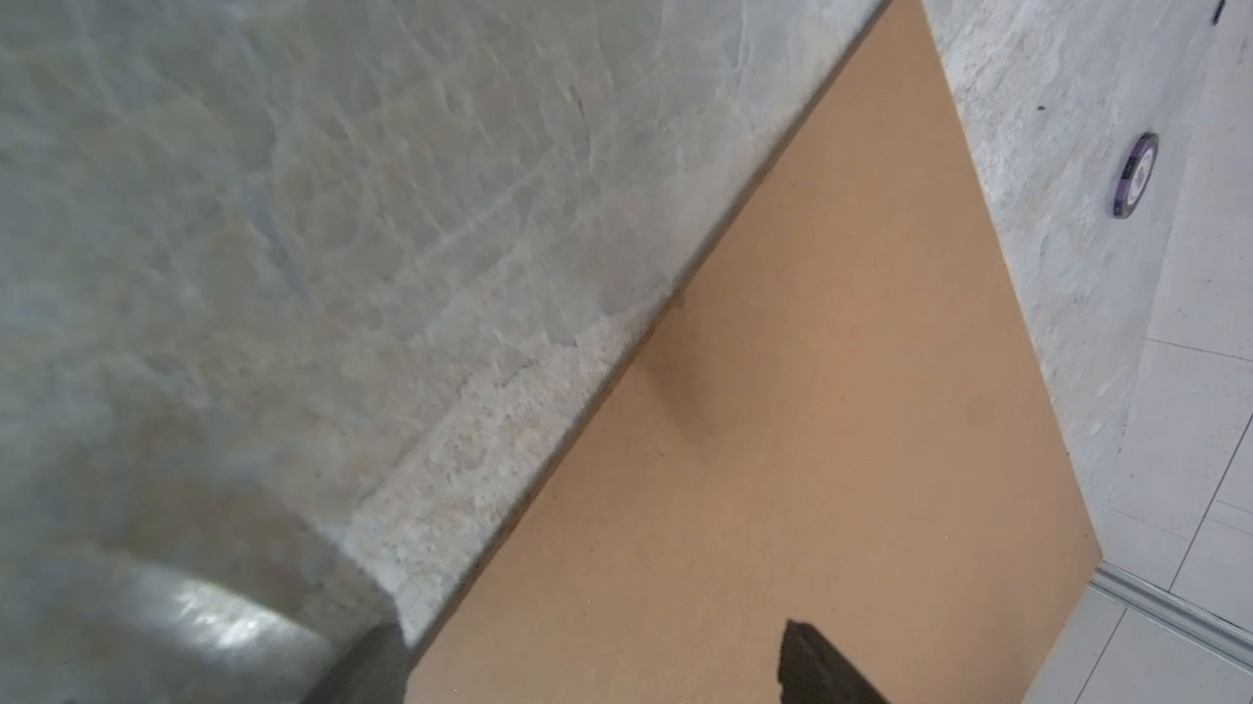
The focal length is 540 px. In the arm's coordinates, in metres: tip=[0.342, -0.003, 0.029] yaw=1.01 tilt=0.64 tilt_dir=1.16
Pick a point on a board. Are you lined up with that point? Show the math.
Board: pixel (809, 417)
Where the gripper would land if lowered vertically: (541, 583)
Gap right in the image ≈ 0.082 m
Gap up in the image ≈ 0.009 m
Image right, in the arm's axes = (cos(yaw), sin(yaw)) = (cos(1.01), sin(1.01)) = (0.532, 0.847)
Image up, in the arm's axes = (-sin(yaw), cos(yaw)) = (-0.847, 0.532)
Move = gap right * image right + gap up * image up = 0.082 * (0.532, 0.847) + 0.009 * (-0.847, 0.532) = (0.036, 0.074) m
New position = tip + move = (0.342, -0.003) + (0.036, 0.074) = (0.378, 0.071) m
Distance to move = sqrt(0.036^2 + 0.074^2) = 0.082 m
Lined up (within 0.02 m)? 0.082 >= 0.02, so no
